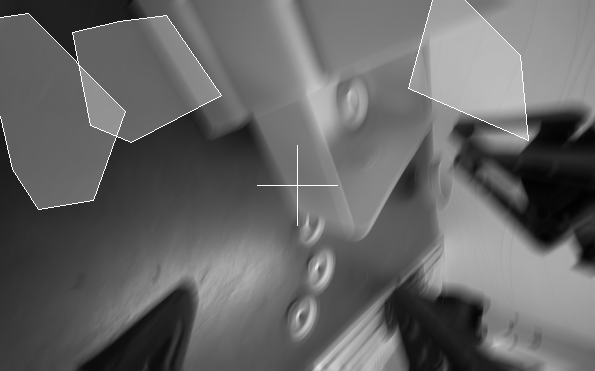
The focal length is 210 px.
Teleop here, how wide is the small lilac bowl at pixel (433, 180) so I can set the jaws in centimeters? 10.4 centimeters
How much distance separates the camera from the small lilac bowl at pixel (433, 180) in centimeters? 48.3 centimeters
